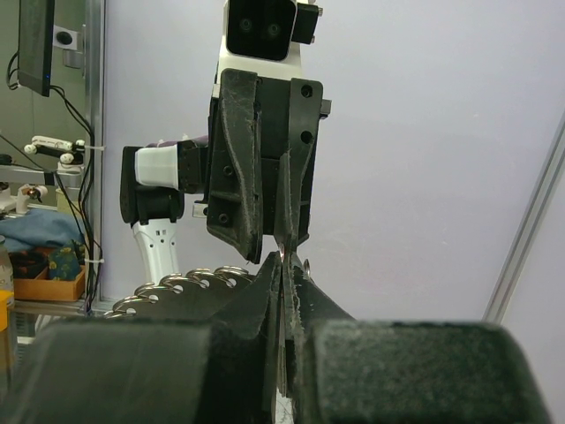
For this image, is pixel column 314, row 109 less than 0.09 metres away from the camera? Yes or no? Answer: no
Determine whether pixel column 462, row 106 is positioned at a distance of less than 1 metre from the camera. Yes or no? Answer: yes
Work out how far pixel column 473, row 268 is from the camera's viewpoint. Answer: Maybe 0.881 metres.
What's the z-distance of pixel column 339, row 265 from the camera? Answer: Looks like 0.857 metres.
